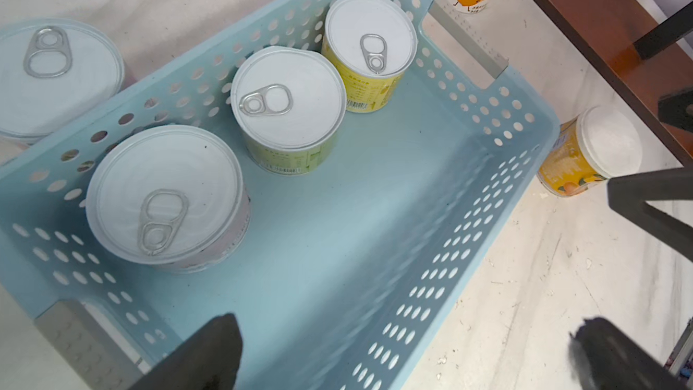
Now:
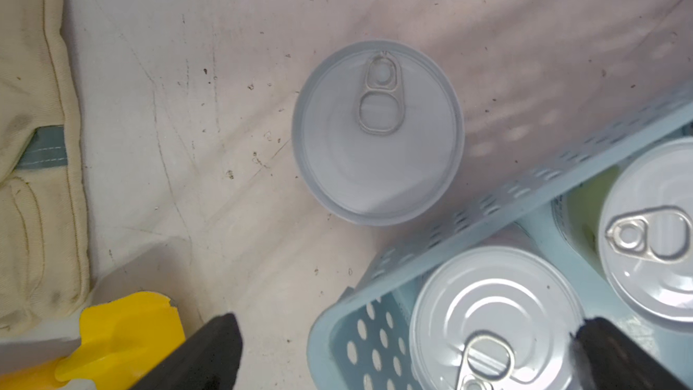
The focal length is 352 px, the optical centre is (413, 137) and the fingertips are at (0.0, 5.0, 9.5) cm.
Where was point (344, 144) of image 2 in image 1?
[12, 88]
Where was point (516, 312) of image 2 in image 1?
[184, 167]
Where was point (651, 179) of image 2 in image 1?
[258, 72]
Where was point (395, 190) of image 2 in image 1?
[60, 112]
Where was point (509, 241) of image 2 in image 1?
[171, 123]
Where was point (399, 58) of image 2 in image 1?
[65, 29]
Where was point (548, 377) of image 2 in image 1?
[221, 206]
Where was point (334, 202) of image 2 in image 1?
out of view
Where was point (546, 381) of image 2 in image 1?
[217, 210]
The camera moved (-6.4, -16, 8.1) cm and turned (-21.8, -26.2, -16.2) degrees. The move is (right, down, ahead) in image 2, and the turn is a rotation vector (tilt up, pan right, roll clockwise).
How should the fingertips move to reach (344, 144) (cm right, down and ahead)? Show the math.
In image 1: (12, 88)
Lens distortion: small
Corrected for the turn = (12, 88) rotated by (21.8, 26.2, 16.2) degrees = (272, -101)
Disparity in y = -101 - 144 = -245 px
Pixels from centre = -101 - 137 = -238 px
Depth = (focal length · move down - pixels from centre · move ahead) / disparity = (352 · (-16) - (-238) · 8.1) / (-245) = (-5632 - (-1927.8)) / (-245) = -3704.2 / (-245) = 15.1 cm
Right of the camera = (x - centre x) · depth / focal length = (344 - 413) · 15.1 / 352 = -3.0 cm
Down from the camera = (y - centre y) · depth / focal length = (144 - 137) · 15.1 / 352 = 0.3 cm
Offset = (right, down, depth) - fingertips = (-3.0, 0.3, 15.1) - (0.0, 5.0, 9.5) = (-3.0, -4.7, 5.6) cm
Between the fingers? no
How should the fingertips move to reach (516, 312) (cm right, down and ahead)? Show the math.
In image 1: (184, 167)
Lens distortion: small
Corrected for the turn = (184, 167) rotated by (21.8, 26.2, 16.2) degrees = (382, -3)
Disparity in y = -3 - 312 = -315 px
Pixels from centre = -3 - 137 = -140 px
Depth = (focal length · move down - pixels from centre · move ahead) / disparity = (352 · (-16) - (-140) · 8.1) / (-315) = (-5632 - (-1134)) / (-315) = -4498 / (-315) = 14.3 cm
Right of the camera ≈ 4.2 cm
Down from the camera ≈ 6.7 cm
Offset = (right, down, depth) - fingertips = (4.2, 6.7, 14.3) - (0.0, 5.0, 9.5) = (4.2, 1.7, 4.8) cm
Between the fingers? no
